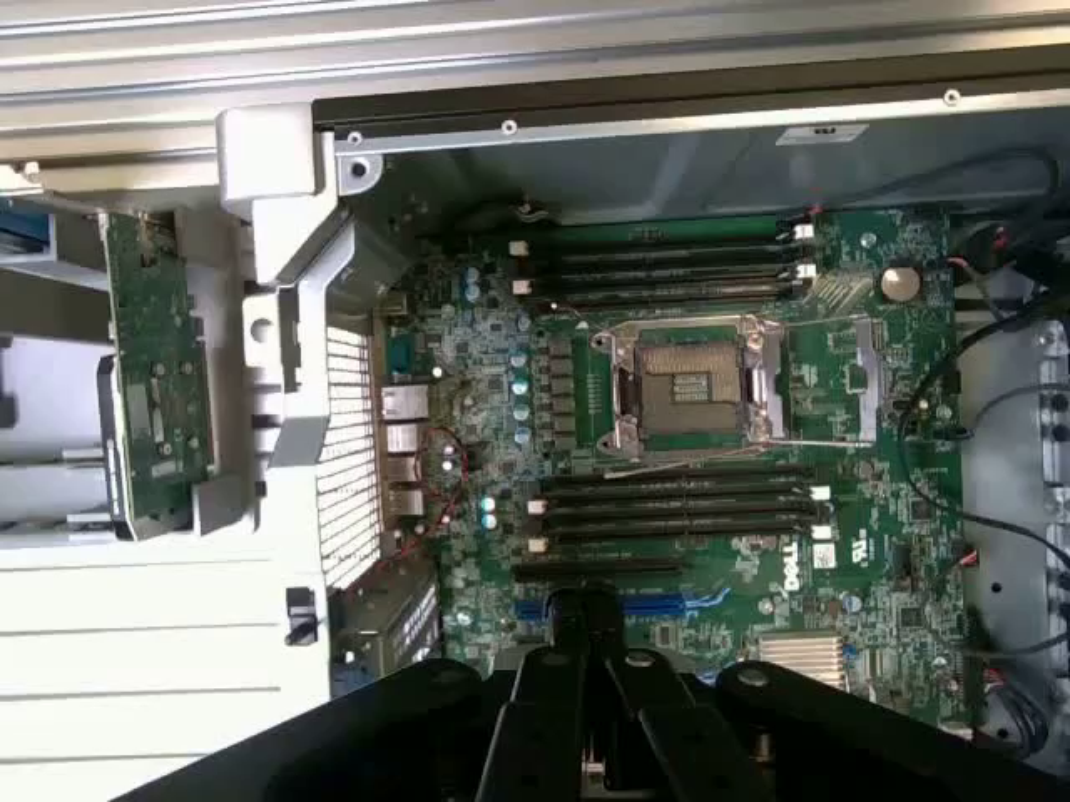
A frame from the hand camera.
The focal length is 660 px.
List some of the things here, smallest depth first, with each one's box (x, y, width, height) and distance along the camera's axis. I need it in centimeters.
- black cable: [821, 147, 241, 69]; 26.5 cm
- black cable: [1001, 209, 69, 50]; 31.9 cm
- green circuit board: [100, 214, 112, 307]; 33.5 cm
- black cable: [986, 683, 62, 76]; 34.9 cm
- silver heat sink: [757, 630, 89, 60]; 35.1 cm
- green computer motherboard: [380, 209, 591, 521]; 35.3 cm
- metal CPU socket: [637, 341, 107, 93]; 35.4 cm
- green circuit board: [385, 209, 586, 519]; 36.0 cm

